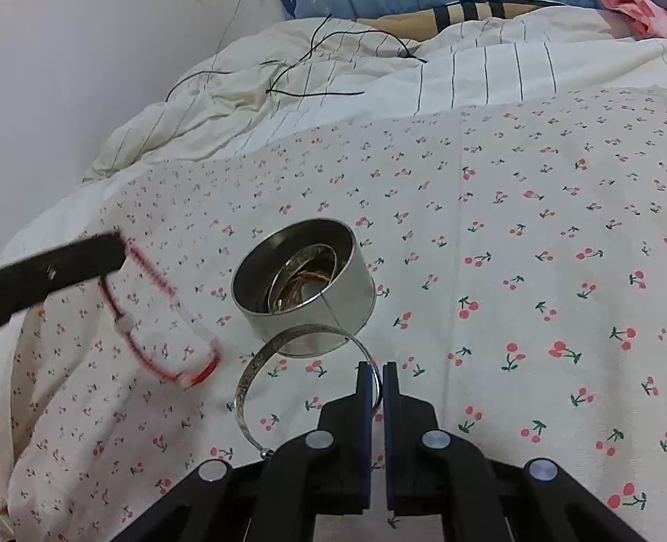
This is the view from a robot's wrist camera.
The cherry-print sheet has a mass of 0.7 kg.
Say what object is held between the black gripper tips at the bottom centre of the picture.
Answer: It is a thin silver-coloured bangle.
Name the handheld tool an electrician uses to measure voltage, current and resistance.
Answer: A multimeter
the depth at the cherry-print bedsheet at pixel (570,263)? Report lengths in centimetres.
Answer: 18.0
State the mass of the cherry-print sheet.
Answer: The cherry-print sheet has a mass of 0.7 kg.
Give me the direct distance from the cherry-print bedsheet at pixel (570,263) to pixel (124,481). Report lengths in centimetres.
Answer: 37.3
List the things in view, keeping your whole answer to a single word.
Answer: Jewellery
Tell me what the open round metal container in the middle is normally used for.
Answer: It is normally used for holding or storing small items.
